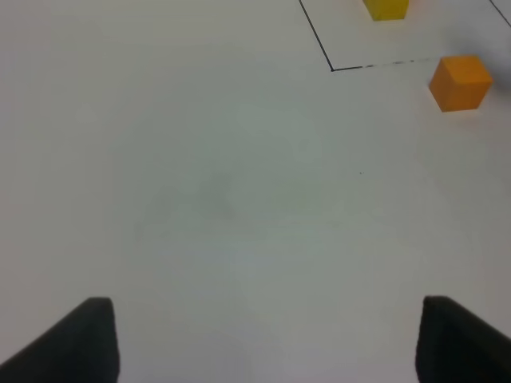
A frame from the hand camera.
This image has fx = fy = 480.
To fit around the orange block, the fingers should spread 6.1 cm.
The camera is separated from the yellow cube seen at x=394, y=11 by 57.6 cm.
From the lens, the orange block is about 46.3 cm away.
